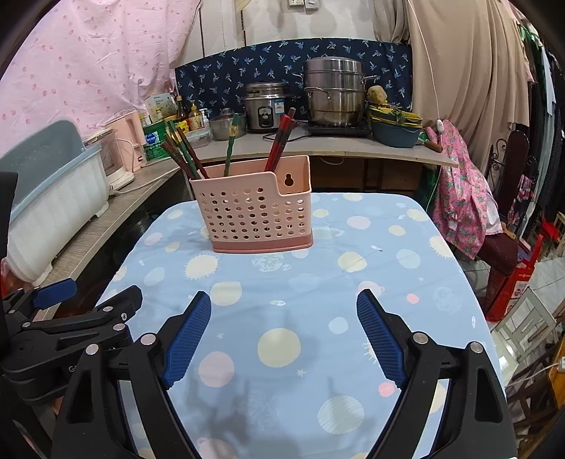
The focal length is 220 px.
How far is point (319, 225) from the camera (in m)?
0.425
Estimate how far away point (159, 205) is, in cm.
75.7
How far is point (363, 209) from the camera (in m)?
0.458
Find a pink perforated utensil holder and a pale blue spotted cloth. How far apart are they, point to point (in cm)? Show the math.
Pink perforated utensil holder: at (254, 211), depth: about 33.2 cm
Pale blue spotted cloth: at (285, 378), depth: about 21.0 cm
Difference in the image plane: about 20.5 cm
Depth difference = 33.2 - 21.0 = 12.2 cm
Distance = sqrt(difference in the image plane^2 + depth difference^2) = sqrt(20.5^2 + 12.2^2) = 23.9 cm
